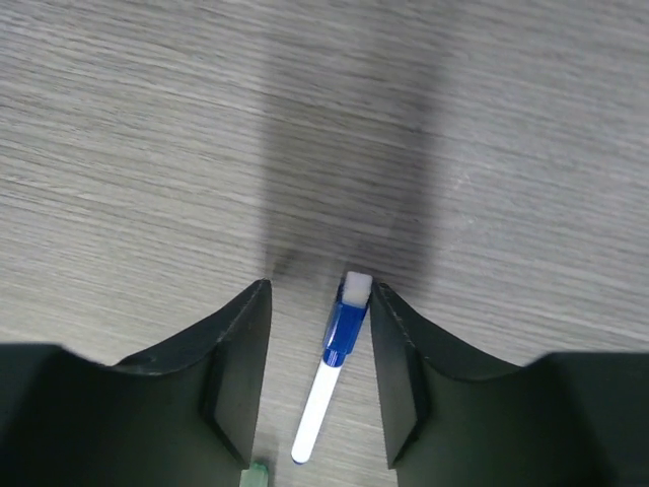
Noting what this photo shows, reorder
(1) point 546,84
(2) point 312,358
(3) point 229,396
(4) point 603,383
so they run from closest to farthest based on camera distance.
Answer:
(4) point 603,383, (3) point 229,396, (1) point 546,84, (2) point 312,358

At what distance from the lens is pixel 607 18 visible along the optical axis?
10.4 centimetres

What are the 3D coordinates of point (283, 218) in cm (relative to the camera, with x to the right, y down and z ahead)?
(-1.5, -0.9, 14.3)

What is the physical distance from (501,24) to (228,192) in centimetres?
9.9

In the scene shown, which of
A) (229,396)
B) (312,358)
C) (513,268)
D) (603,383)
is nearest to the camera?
(603,383)

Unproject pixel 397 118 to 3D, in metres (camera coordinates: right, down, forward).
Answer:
(0.022, -0.039, 0.123)

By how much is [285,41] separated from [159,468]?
0.111 metres

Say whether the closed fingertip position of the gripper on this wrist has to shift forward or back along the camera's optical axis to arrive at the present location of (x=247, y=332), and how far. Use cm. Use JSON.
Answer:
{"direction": "back", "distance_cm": 4.3}

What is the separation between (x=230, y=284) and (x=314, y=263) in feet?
0.120

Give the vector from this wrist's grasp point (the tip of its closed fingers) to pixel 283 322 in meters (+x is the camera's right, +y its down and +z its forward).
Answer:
(-0.015, 0.015, 0.016)

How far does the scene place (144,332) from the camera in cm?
17.8

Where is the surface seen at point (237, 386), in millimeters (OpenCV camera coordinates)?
(-21, 34, 96)

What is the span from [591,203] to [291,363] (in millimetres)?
130

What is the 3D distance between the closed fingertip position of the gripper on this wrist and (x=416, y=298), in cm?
3.7

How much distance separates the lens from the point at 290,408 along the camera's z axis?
0.188 meters

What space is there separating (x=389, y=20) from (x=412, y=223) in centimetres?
6.3

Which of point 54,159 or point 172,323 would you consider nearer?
point 54,159

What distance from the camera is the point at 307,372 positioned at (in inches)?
6.93

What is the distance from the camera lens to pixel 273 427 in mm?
196

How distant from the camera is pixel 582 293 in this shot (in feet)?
0.462

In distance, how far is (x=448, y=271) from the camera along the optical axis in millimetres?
144

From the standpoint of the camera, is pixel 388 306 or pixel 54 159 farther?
pixel 54 159

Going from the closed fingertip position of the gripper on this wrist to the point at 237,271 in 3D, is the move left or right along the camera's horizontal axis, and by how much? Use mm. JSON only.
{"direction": "left", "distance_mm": 32}

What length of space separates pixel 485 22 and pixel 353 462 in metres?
0.197

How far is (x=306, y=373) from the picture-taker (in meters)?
0.176

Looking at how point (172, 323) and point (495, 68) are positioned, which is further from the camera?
point (172, 323)

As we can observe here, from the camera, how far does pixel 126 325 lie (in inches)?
7.00
